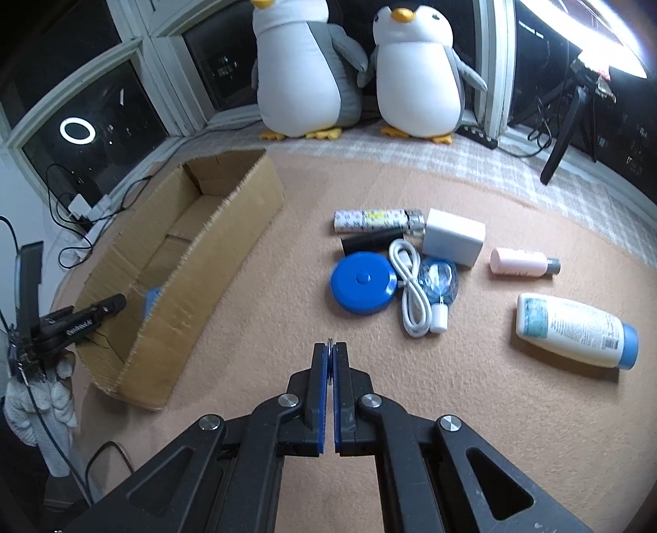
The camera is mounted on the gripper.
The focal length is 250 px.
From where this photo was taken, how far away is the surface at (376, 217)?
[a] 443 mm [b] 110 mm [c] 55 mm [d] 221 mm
d
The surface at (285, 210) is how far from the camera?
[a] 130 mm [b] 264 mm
b
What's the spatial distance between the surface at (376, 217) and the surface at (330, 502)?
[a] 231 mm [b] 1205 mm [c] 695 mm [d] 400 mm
a
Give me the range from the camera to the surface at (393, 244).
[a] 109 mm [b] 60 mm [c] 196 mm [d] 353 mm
c
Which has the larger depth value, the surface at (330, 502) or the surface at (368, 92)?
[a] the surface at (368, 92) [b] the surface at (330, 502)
a
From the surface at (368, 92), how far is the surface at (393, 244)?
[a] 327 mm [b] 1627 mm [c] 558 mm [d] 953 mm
a
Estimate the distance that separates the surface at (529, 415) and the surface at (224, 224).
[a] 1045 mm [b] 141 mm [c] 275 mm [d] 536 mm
c
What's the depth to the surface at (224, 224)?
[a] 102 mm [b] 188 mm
b
